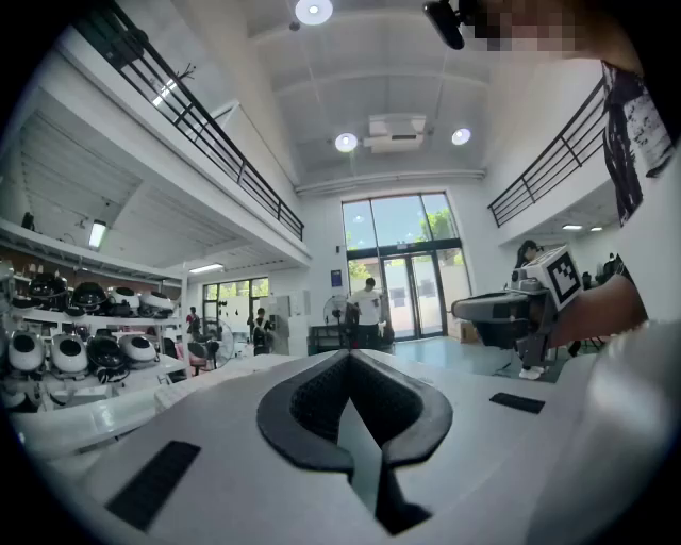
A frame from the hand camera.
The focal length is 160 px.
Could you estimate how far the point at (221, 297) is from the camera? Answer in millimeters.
That's 5092 millimeters.
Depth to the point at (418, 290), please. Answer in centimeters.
440.6 centimeters or so.
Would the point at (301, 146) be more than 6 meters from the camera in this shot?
Nope.
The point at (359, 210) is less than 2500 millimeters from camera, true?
Nope.
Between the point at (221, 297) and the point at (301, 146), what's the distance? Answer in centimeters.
About 589.4 centimeters apart.
